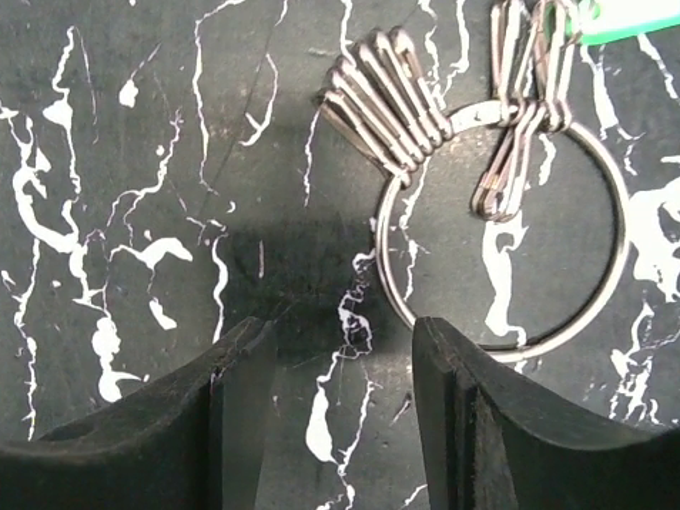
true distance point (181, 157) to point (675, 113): 6.1 in
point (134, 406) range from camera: 3.4 in
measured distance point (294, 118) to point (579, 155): 3.6 in
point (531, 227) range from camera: 7.1 in
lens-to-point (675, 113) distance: 6.9 in
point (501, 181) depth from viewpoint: 6.9 in
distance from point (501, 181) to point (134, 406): 5.1 in
